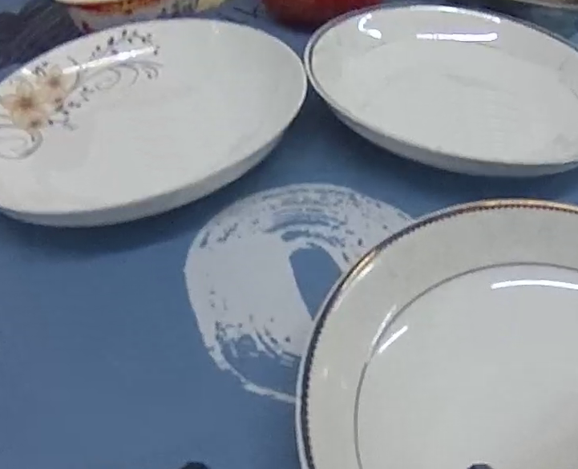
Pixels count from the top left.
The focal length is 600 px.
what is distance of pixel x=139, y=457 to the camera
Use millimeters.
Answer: 181mm from the camera.
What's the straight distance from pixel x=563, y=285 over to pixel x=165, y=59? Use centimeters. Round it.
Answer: I'd say 26cm.
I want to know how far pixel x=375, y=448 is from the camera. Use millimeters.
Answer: It's about 170mm away.
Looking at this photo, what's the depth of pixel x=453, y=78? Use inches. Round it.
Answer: Around 13in.
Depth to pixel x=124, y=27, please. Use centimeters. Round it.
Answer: Maybe 35cm.
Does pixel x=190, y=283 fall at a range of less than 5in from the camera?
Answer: no
